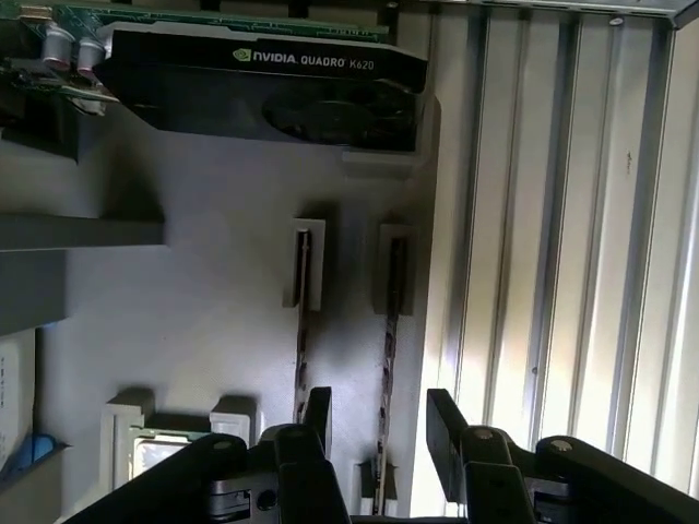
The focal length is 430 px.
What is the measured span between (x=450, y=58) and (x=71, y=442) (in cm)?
24.1

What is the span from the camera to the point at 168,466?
96mm

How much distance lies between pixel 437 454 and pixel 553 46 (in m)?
0.17

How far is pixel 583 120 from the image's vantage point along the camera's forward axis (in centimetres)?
18.6

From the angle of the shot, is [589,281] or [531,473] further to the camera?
[589,281]

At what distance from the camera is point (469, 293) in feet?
0.63

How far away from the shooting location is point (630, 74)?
184 mm

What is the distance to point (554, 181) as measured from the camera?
0.19 meters

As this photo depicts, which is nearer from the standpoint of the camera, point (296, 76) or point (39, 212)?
point (296, 76)

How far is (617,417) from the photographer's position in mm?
198

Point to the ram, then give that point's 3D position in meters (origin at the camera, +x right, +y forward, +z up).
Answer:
[387, 361], at (0.016, 0.186, -0.041)

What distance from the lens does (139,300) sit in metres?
0.19

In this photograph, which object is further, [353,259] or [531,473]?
[353,259]

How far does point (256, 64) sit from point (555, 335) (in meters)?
0.17

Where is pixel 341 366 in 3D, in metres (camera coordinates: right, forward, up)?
(-0.004, 0.190, -0.044)

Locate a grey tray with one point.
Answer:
[197, 305]

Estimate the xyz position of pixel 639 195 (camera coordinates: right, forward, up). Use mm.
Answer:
(128, 189, 31)

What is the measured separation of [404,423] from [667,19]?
20.6cm

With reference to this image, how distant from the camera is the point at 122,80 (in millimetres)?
118
